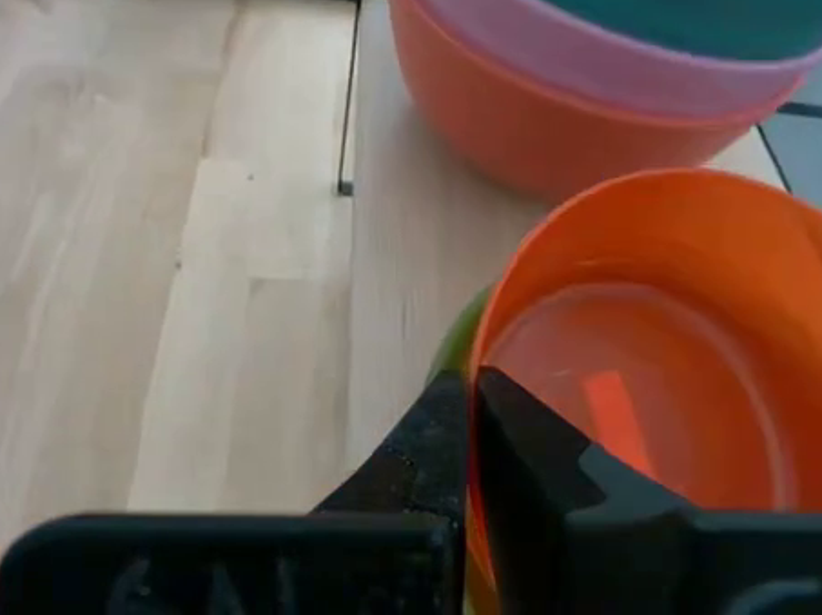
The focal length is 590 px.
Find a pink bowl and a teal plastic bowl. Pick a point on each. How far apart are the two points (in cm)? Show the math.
Pink bowl: at (645, 78), depth ≈ 15.8 cm
Teal plastic bowl: at (724, 9), depth ≈ 14.1 cm
Offset across the image ≈ 1.6 cm
Depth offset = 15.8 - 14.1 = 1.7 cm
Total distance = √(offset across the image² + depth offset²) = √(1.6² + 1.7²) = 2.3 cm
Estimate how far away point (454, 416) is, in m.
0.082
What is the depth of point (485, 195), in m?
0.235
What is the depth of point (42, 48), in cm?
45.4
